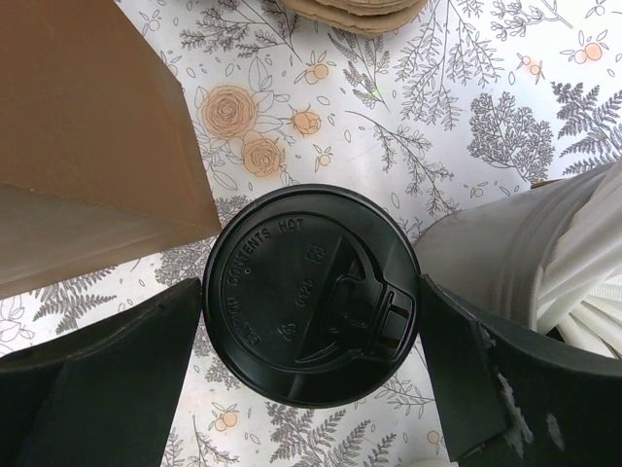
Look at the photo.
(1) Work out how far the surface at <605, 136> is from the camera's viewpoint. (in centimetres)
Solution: 26.5 centimetres.
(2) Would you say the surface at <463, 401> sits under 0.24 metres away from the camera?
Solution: Yes.
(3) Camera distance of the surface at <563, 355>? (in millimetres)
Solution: 76 millimetres.
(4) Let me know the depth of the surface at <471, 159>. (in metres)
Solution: 0.266 metres.
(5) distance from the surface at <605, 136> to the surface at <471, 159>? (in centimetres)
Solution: 9.6 centimetres.
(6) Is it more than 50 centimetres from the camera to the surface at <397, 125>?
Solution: No.
